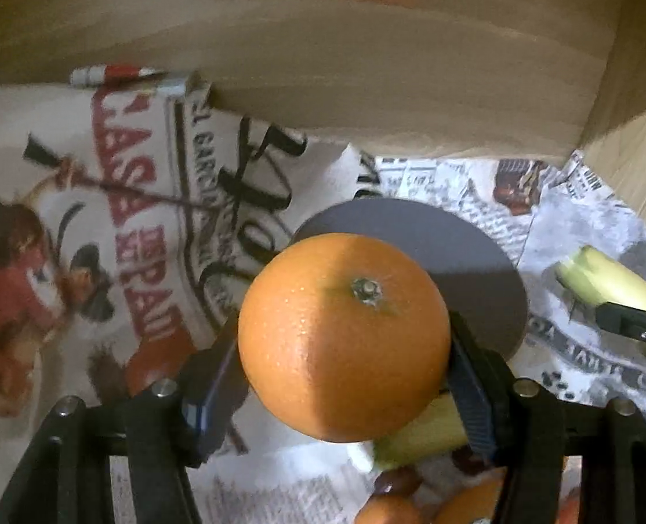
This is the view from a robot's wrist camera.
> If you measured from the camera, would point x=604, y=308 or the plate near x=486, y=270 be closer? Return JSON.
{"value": "point x=604, y=308"}
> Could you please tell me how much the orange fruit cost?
I'm sorry, but the photo can't tell me its price.
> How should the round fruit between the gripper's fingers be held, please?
Gently but securely, without squeezing hard
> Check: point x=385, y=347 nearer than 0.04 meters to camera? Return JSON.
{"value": false}
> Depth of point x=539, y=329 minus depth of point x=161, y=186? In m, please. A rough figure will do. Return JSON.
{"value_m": 0.04}
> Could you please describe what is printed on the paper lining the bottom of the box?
Newspaper-style text and pictures
